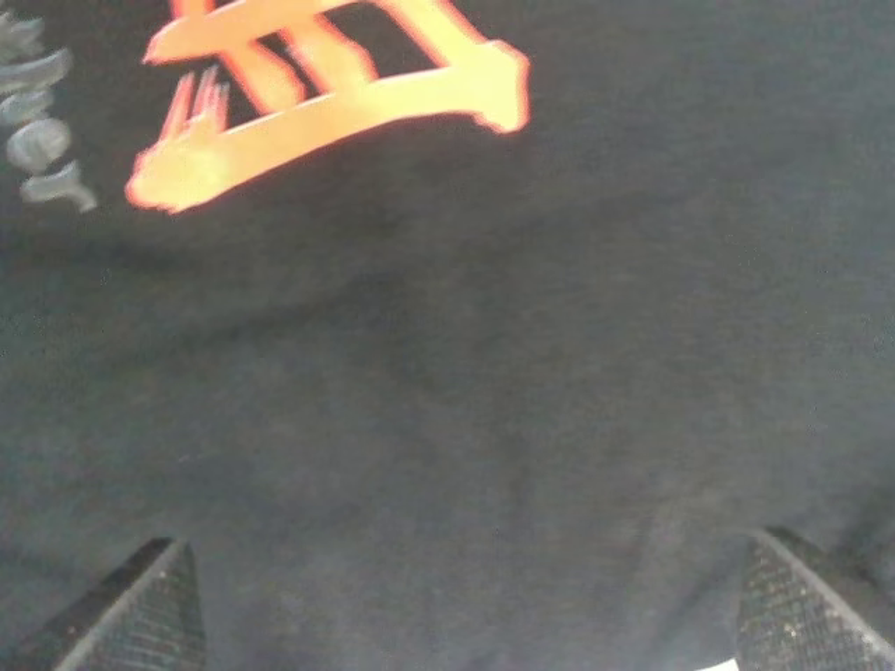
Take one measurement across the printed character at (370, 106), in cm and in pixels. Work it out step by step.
True span ≈ 6.3 cm
Opposite edges: (171, 106), (529, 106)
Apparent span = 529 - 171 = 358 px
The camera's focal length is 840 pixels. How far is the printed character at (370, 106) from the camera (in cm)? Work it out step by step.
Depth = focal length * true span / apparent span = 840 * 6.3 / 358 = 14.8 cm
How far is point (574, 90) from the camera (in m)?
0.152
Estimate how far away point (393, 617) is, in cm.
16.5
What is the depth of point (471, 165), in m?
0.154
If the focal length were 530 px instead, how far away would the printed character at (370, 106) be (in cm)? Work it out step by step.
Depth = focal length * true span / apparent span = 530 * 6.3 / 358 = 9.3 cm
